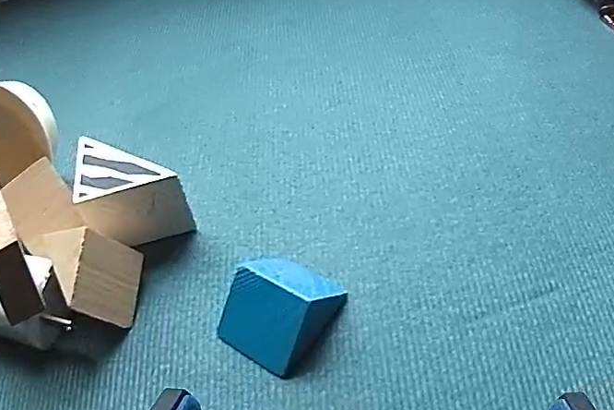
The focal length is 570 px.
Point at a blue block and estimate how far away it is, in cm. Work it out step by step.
Pixel: (279, 306)
Endpoints: (232, 281), (318, 337)
Span in pixels = √((318 - 232)² + (337 - 281)²) = 103 px
Actual span ≈ 3.3 cm
Distance = focal length · actual span / span in pixels = 570 · 3.3 / 103 = 18.3 cm
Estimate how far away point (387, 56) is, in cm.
28.9
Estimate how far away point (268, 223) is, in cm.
21.8
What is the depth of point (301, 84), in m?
0.28
